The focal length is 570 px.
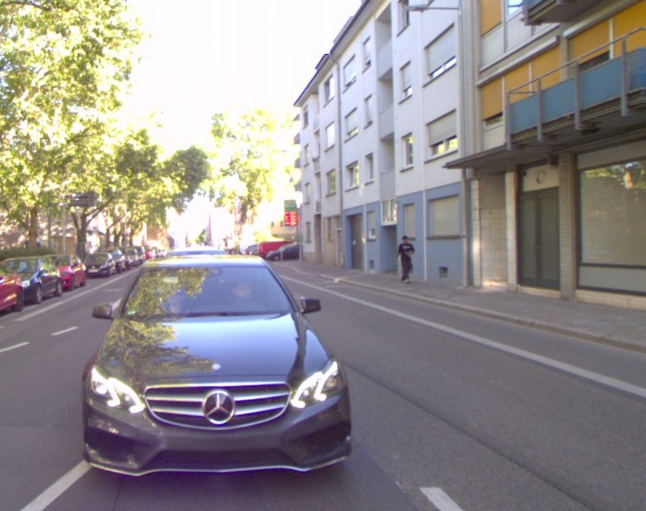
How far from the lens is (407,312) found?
1488 centimetres

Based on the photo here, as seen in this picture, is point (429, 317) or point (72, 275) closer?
point (429, 317)

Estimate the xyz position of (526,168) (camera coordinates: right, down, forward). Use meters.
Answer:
(4.94, -2.25, 16.56)

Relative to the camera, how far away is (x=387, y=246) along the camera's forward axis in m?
27.6

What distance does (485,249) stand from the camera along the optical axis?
18604 mm

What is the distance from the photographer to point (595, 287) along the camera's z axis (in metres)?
14.2

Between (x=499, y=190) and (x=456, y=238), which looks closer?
(x=499, y=190)

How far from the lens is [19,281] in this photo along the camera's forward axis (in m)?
13.8

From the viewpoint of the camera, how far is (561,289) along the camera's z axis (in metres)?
15.2

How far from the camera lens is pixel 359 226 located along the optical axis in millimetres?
32090

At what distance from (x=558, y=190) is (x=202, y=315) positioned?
1132 cm

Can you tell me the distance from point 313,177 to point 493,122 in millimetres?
23842

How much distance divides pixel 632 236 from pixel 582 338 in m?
5.12

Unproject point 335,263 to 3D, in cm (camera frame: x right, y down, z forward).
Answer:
(26, 49, 3607)

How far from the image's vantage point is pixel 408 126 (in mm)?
23781

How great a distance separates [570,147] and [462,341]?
6.48 metres

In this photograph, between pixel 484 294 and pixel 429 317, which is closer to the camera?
pixel 429 317

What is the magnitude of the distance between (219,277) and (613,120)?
870 cm

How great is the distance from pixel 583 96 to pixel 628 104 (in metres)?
1.16

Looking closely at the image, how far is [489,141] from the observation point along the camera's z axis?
18.3 meters

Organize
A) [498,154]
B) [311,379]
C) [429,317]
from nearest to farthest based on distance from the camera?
[311,379] → [429,317] → [498,154]

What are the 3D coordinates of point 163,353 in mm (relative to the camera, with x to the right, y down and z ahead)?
(-1197, 718, 4002)

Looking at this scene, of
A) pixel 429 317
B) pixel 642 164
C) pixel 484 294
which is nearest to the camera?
pixel 642 164
